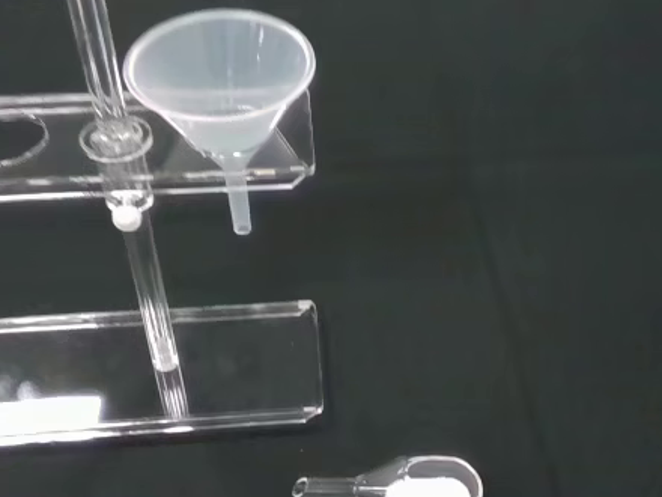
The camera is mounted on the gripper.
1. How far is the surface at column 548, row 14 from where the picture was taken in mm? Leave out the unit.
932
2. checking depth order, the surface at column 592, row 116 or the surface at column 372, row 338 nearer the camera?
surface at column 372, row 338
3. Estimate the camera's range to the surface at column 12, row 45. [mm] Leave out the unit.
885
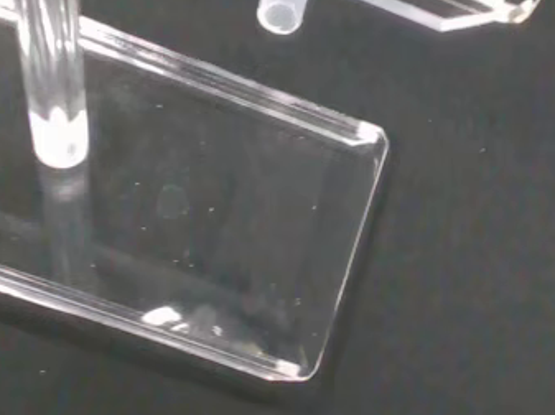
4. How far is the surface at column 382, row 247 from where the picture was taken in mm? Leave out the unit.
340
5. checking depth order, the surface at column 409, row 69 or the surface at column 231, row 414 nearer the camera?
surface at column 231, row 414
6. Estimate the camera's range to the surface at column 382, row 35. [mm] Leave out the unit.
376
